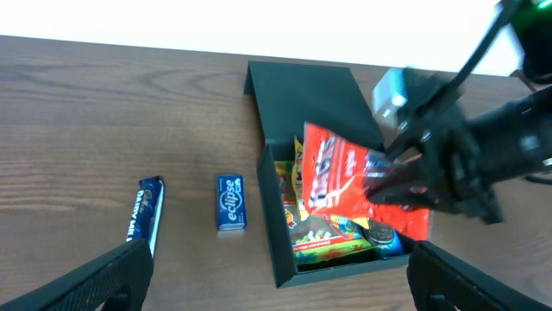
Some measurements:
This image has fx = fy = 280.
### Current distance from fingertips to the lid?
16.0 inches.

